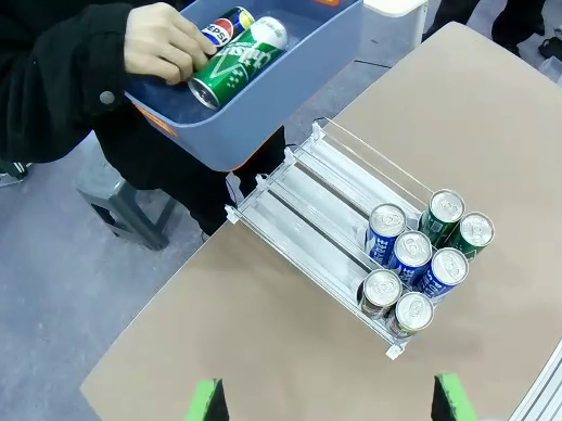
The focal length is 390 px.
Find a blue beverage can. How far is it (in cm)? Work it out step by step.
Position in the image: (448, 269)
Opposite edges: (428, 265), (459, 282)
Size in the image = sqrt((459 - 428)^2 + (282 - 265)^2) = 35 px
Physical size: about 4.7 cm
Distance = focal length * physical size / size in the image = 390 * 4.7 / 35 = 52.4 cm
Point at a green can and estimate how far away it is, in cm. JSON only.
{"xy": [474, 232], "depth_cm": 51.6}
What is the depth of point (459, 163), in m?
0.706
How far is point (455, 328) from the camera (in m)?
0.618
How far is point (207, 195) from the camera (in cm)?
84.6
